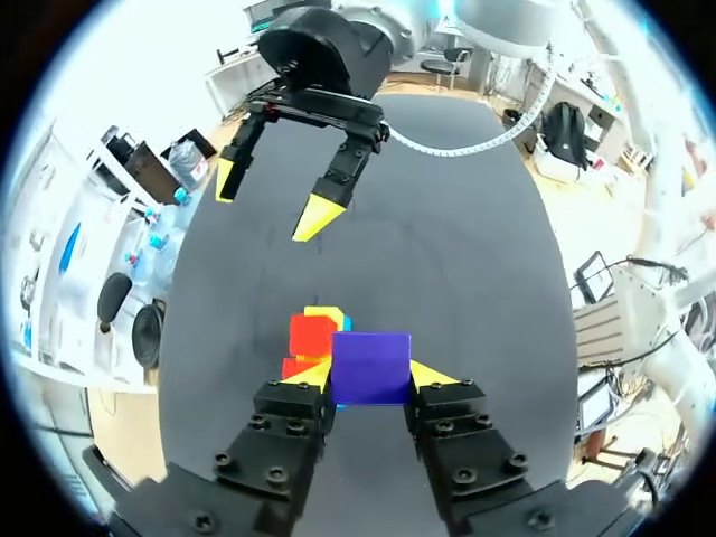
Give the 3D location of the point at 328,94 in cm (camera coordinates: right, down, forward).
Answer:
(-3.0, -13.3, 13.6)

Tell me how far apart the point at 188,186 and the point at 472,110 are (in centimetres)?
197.9

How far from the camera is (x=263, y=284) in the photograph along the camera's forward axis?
0.309 metres

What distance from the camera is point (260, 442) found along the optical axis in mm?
54

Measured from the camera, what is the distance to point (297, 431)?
61 millimetres

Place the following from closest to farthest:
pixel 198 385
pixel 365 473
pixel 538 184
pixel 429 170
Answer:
pixel 365 473
pixel 198 385
pixel 429 170
pixel 538 184

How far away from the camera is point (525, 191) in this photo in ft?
1.129

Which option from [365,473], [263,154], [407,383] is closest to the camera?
[407,383]

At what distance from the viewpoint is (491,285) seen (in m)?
0.286

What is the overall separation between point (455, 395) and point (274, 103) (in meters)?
0.239

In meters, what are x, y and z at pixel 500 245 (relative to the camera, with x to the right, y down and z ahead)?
(0.194, -0.041, 0.307)

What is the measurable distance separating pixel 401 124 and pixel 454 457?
0.531 meters

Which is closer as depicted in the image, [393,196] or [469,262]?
[469,262]

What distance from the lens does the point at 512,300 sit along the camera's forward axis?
276 millimetres

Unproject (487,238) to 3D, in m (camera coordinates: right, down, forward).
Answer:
(0.174, -0.051, 0.313)

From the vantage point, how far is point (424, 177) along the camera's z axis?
1.189ft

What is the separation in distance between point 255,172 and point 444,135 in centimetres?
39.1

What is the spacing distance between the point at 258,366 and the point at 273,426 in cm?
24.1

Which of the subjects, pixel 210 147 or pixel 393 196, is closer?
pixel 393 196

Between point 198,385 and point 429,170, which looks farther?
point 429,170

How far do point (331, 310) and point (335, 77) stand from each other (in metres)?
0.187

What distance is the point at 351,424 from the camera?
0.235 meters

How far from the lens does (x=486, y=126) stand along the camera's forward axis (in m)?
0.422
